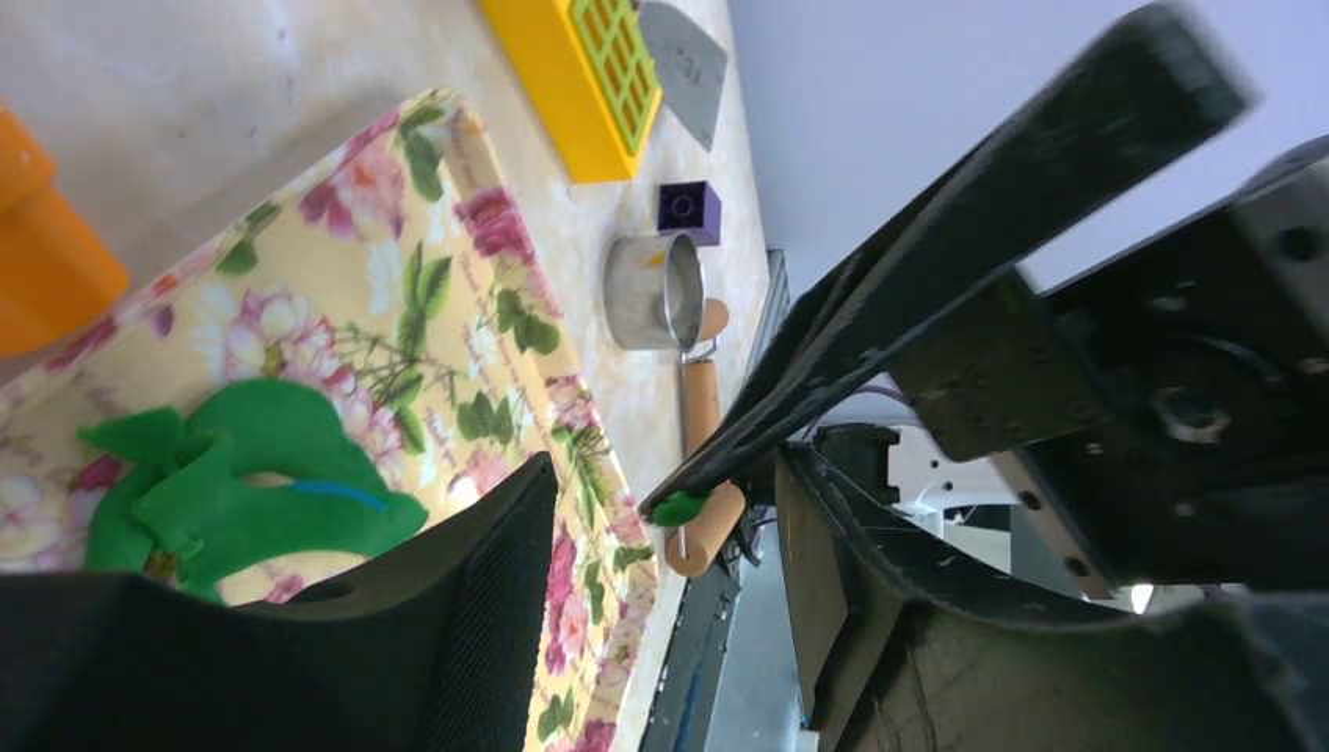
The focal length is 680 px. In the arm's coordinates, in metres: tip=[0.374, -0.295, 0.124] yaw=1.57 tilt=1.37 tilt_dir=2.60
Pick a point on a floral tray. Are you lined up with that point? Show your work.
Floral tray: pixel (367, 293)
Where the gripper would land if it went straight down: (336, 462)
Gap right in the image ≈ 0.009 m
Gap up in the image ≈ 0.051 m
Image right, in the arm's axes = (cos(yaw), sin(yaw)) = (cos(1.57), sin(1.57)) = (0.001, 1.000)
Image up, in the arm's axes = (-sin(yaw), cos(yaw)) = (-1.000, 0.001)
Move = gap right * image right + gap up * image up = 0.009 * (0.001, 1.000) + 0.051 * (-1.000, 0.001) = (-0.051, 0.009) m
Target = tip + move = (0.374, -0.295) + (-0.051, 0.009) = (0.323, -0.286) m
Distance to move = sqrt((-0.051)^2 + 0.009^2) = 0.052 m
Lined up (within 0.02 m)? 0.052 >= 0.02, so no
